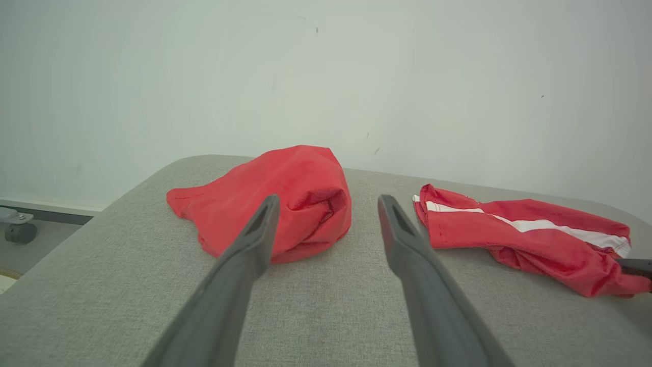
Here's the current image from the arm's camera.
**Question:** Which object has the greater depth, the point at (427, 339) or the point at (151, 239)? Tell me briefly.
**Answer:** Probably the point at (151, 239).

**Question:** Which one is more in the foreground, the garment at (530, 229) or the point at (59, 121)? Tell me briefly.
**Answer:** The garment at (530, 229), by the look of it.

**Question:** Quick one: the point at (353, 151) or the point at (125, 207), which is farther out from the camera? Answer in a sentence.
**Answer:** The point at (353, 151) is the more distant one.

**Question:** For this image, determine the depth of the point at (483, 245). A rough figure will do. Tell me briefly.
**Answer:** Maybe 28 cm.

**Question:** Give me the depth of the point at (227, 213). A rough figure will do. Tell me briefly.
**Answer:** Maybe 23 cm.

**Question:** What's the as-the-crow-flies distance from the garment at (530, 229) to the point at (353, 151)? A rough figure will do. Tell me briefly.
**Answer:** 38 cm or so.

